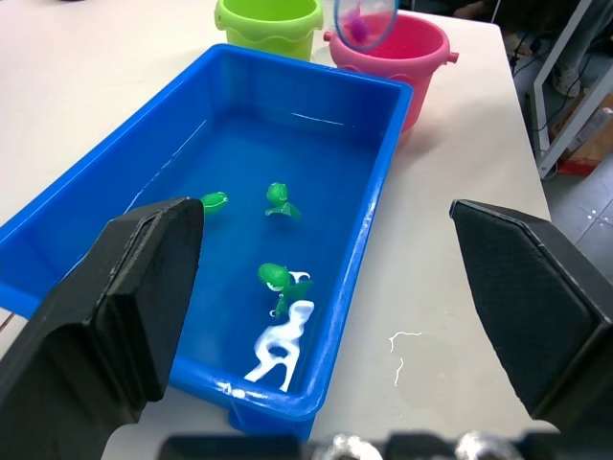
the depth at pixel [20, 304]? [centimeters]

Pixel [20, 304] sits about 17.6 centimeters away.

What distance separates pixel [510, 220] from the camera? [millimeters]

Roughly 75 millimeters from the viewpoint.

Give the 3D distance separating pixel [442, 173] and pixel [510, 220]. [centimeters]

Just about 30.5 centimeters.

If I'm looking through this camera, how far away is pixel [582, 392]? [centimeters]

About 6.0 centimeters from the camera.

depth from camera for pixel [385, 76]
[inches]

It's about 12.7 inches away.

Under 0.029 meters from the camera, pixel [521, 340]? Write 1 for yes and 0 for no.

0

